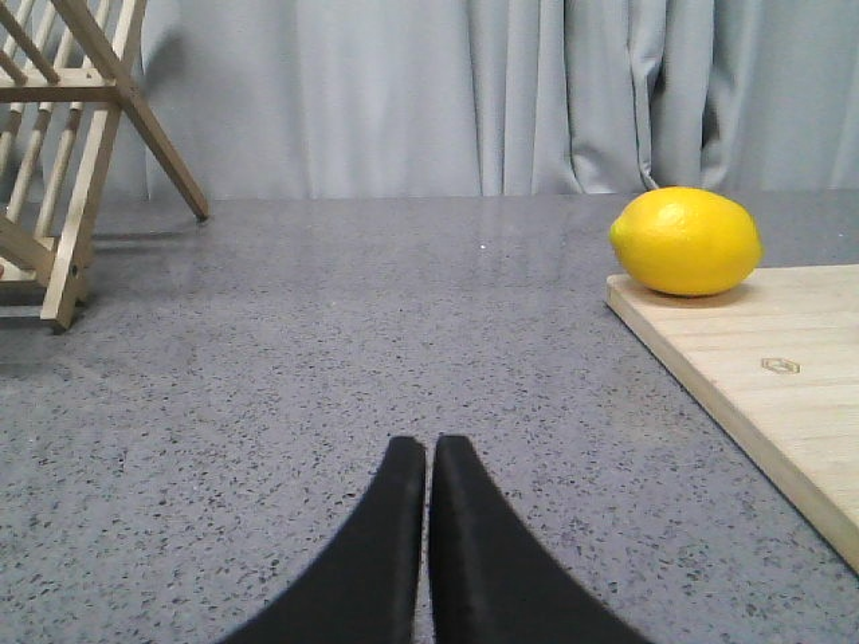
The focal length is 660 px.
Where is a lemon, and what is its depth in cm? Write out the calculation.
Position in the image: (685, 239)
Edges: (686, 187), (686, 295)
Span in pixels = 295 - 187 = 108 px
Actual span ~ 6.3 cm
Depth = focal length * actual span / span in pixels = 660 * 6.3 / 108 = 38.5 cm
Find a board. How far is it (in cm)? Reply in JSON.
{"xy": [771, 389], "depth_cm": 30.0}
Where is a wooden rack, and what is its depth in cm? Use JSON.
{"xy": [67, 148], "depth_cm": 48.1}
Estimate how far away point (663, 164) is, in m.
0.755
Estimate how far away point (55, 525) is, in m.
0.248
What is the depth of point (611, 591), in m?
0.215
